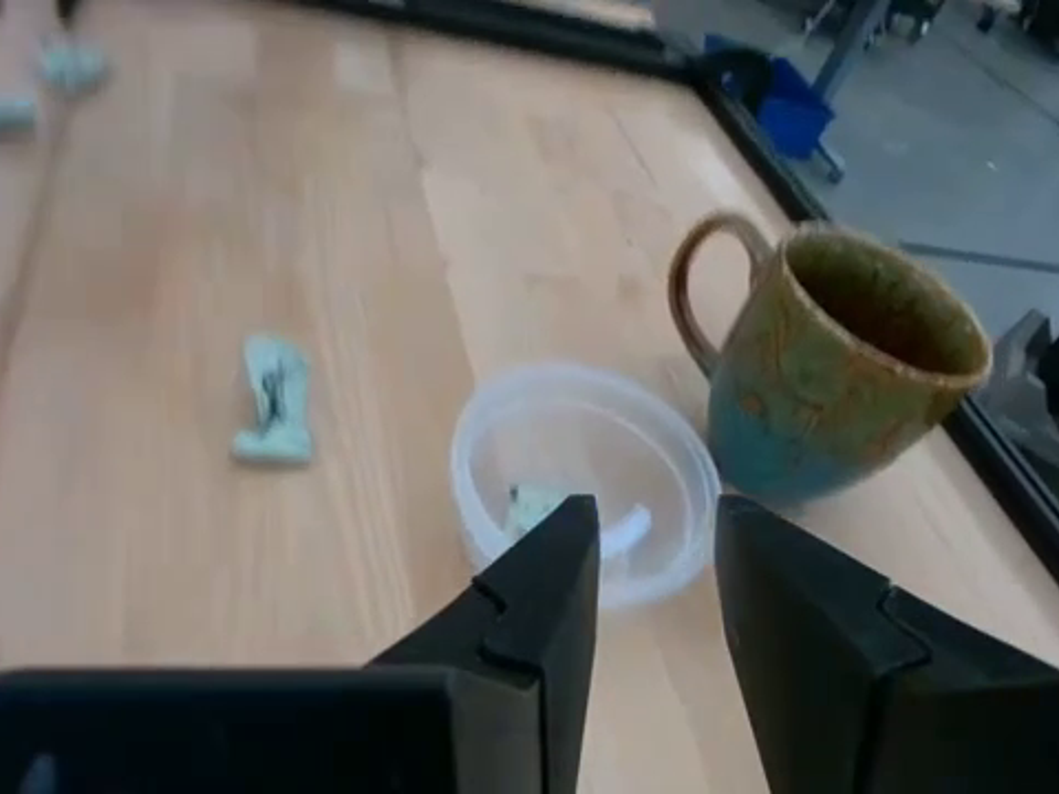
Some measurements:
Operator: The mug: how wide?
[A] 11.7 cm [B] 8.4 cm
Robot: [A] 11.7 cm
